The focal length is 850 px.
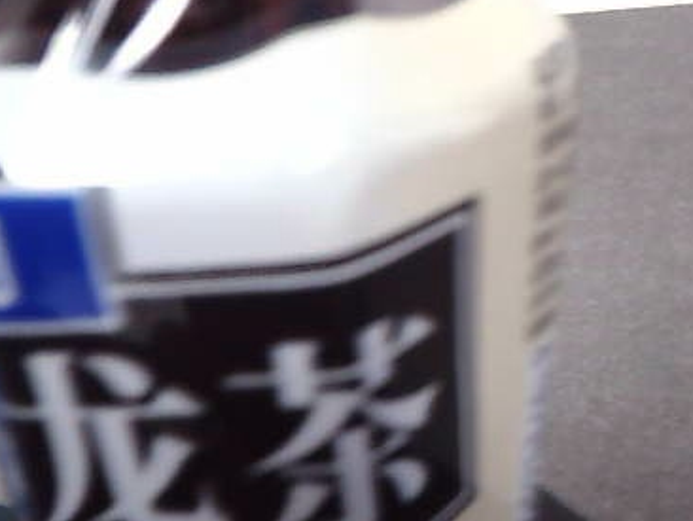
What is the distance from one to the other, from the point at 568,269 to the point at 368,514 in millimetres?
276

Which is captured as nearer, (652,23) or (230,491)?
(230,491)

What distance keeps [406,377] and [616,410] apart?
0.219 m

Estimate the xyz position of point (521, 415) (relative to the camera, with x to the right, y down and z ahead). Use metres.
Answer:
(0.016, 0.014, 0.079)

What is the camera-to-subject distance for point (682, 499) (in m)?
0.233

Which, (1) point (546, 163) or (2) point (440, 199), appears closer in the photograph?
(2) point (440, 199)

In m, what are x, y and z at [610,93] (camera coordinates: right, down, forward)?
(0.135, -0.086, 0.452)

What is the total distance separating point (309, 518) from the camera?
0.210ft

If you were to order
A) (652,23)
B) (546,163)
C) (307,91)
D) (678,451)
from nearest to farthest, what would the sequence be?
(307,91)
(678,451)
(546,163)
(652,23)

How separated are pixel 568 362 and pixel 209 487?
23.7 cm

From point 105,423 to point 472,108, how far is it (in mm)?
35

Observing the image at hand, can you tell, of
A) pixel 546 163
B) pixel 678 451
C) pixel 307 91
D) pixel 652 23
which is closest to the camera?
pixel 307 91

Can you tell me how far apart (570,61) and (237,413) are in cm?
42.5

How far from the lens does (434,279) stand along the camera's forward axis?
61 millimetres

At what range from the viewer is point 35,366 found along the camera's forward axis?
60 mm

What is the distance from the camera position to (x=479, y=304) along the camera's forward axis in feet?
0.217

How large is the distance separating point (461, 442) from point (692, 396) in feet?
0.718

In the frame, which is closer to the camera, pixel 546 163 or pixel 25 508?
pixel 25 508

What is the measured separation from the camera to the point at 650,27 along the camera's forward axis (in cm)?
52.1

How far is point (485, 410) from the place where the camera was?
2.80 inches

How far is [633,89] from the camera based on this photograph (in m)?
0.452

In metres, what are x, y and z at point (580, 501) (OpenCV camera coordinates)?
(0.064, 0.066, 0.237)

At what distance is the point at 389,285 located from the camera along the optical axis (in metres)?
0.059
